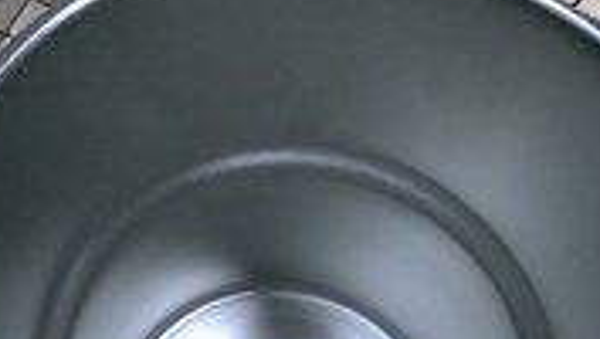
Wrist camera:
point-to-point distance the cup seen at (330,293)–the point at (147,208) (millimetres) = 34
distance the point at (300,266) to the point at (198,18) (millimetres) = 48
camera range to the cup seen at (330,293) (millimetres) = 120
point-to-point distance the point at (8,113)–the point at (167,144) (millimetres) = 28
depth margin the point at (300,266) over the point at (8,113) (millimetres) = 45
